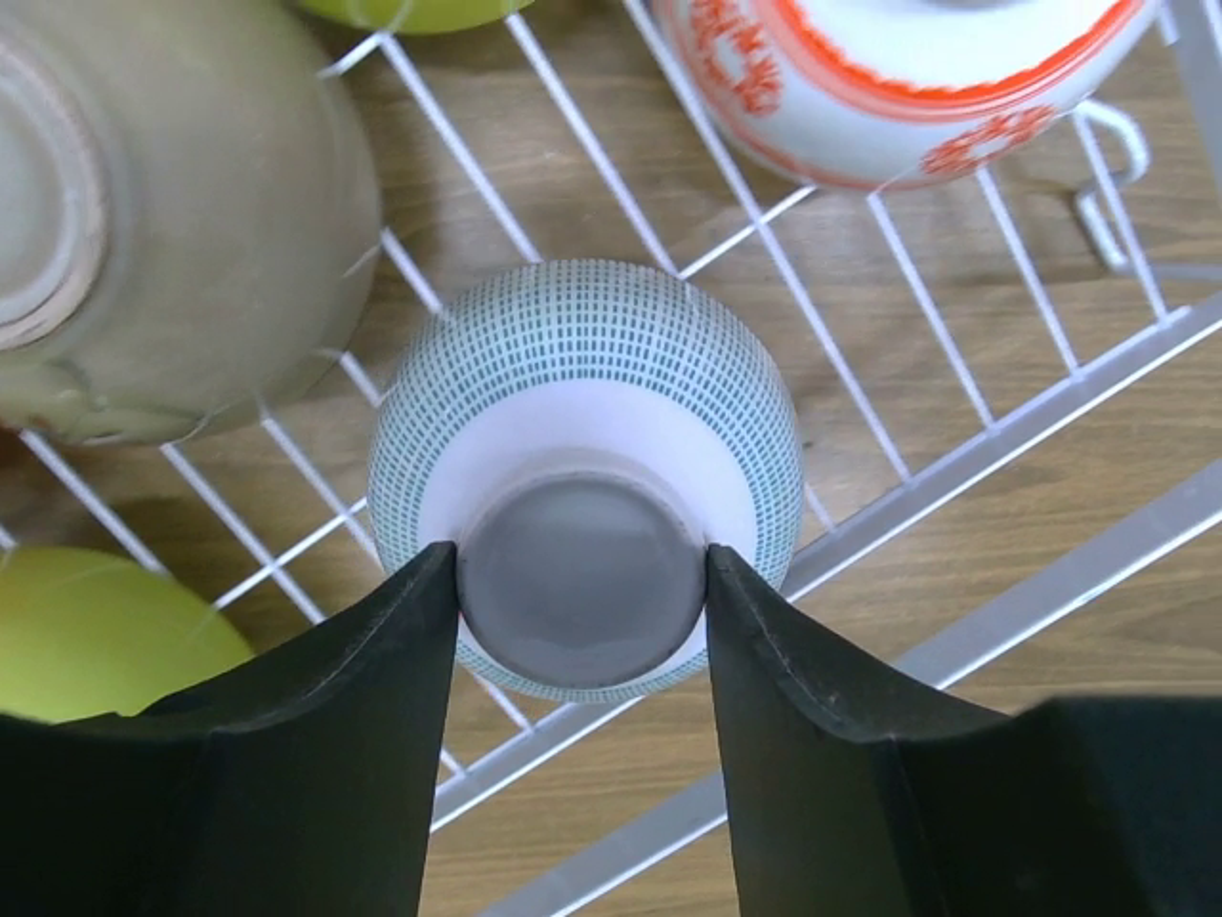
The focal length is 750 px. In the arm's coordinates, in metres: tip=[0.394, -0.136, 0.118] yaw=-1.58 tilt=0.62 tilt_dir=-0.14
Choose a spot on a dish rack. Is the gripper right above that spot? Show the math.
Dish rack: at (1186, 511)
Going straight down, the gripper lands at: (584, 561)
Offset right in the picture ≈ 0.121 m
Offset up in the picture ≈ 0.010 m
Picture right, in the arm's axes = (cos(yaw), sin(yaw)) = (cos(-1.58), sin(-1.58)) = (-0.009, -1.000)
Picture up, in the arm's axes = (-sin(yaw), cos(yaw)) = (1.000, -0.009)
Move = offset right × picture right + offset up × picture up = 0.121 × (-0.009, -1.000) + 0.010 × (1.000, -0.009) = (0.009, -0.121) m
Goal = tip + move = (0.394, -0.136) + (0.009, -0.121) = (0.403, -0.257) m
Distance to move = √(0.009² + (-0.121)²) = 0.121 m
Lined up (within 0.02 m)? 0.121 ≥ 0.02, so no
